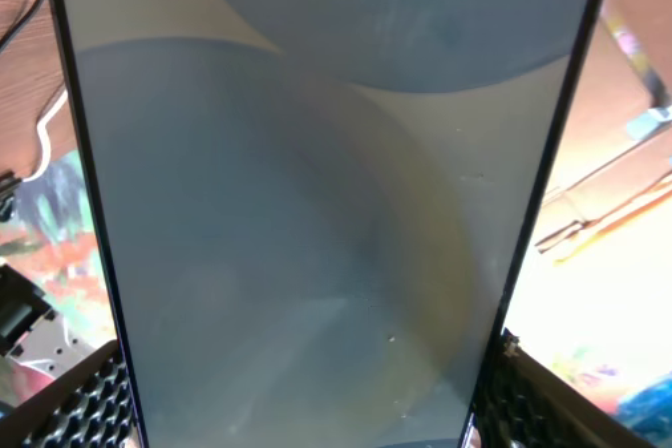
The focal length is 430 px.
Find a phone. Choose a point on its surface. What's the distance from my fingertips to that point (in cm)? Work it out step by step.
Where the fingertips would meet: at (283, 362), depth ≈ 9.5 cm
Phone: at (320, 108), depth ≈ 6.4 cm
Ahead = object depth − fingertip depth = 6.4 − 9.5 = -3.1 cm
Right of the fingertips ≈ 0.6 cm
Down from the fingertips ≈ -4.9 cm
Total distance = √(ahead² + right² + down²) = √((-3.1)² + 0.6² + (-4.9)²) = 5.8 cm
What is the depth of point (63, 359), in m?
0.466
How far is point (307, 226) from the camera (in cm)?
7.3
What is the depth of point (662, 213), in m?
0.884
